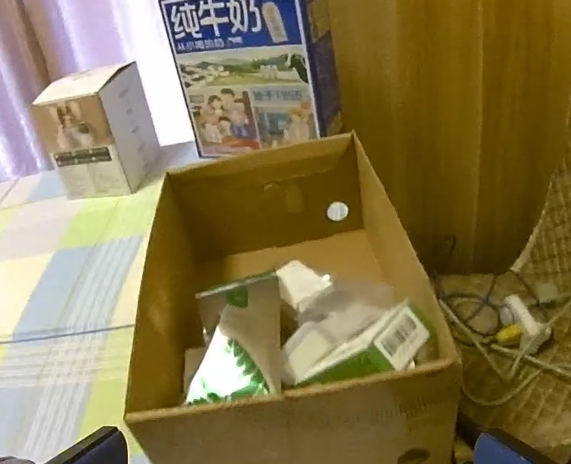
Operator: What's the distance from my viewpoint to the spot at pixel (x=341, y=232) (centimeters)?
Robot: That's 64.3 cm.
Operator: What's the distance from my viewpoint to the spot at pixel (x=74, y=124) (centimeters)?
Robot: That's 76.6 cm.
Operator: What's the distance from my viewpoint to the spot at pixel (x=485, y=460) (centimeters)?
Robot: That's 11.1 cm.
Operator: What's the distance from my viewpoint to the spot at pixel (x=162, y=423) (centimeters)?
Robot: That's 30.7 cm.
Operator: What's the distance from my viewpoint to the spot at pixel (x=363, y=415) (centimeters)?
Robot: That's 31.8 cm.
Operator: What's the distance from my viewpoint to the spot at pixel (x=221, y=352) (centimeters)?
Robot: That's 40.0 cm.
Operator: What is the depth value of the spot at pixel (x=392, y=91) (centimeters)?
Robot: Close to 90.7 cm.
